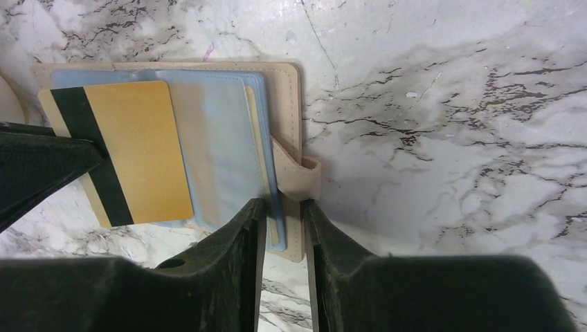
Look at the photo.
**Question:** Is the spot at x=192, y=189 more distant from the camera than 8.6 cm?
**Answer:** Yes.

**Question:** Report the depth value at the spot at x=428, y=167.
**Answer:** Approximately 11.9 cm.

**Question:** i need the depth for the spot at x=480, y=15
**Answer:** Approximately 9.2 cm.

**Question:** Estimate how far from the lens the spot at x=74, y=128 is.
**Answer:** Approximately 14.5 cm.

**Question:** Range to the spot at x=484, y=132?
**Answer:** Approximately 10.5 cm.

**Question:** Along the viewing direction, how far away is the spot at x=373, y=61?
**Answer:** Approximately 11.0 cm.

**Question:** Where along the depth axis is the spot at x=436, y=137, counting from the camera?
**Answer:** Approximately 11.3 cm.

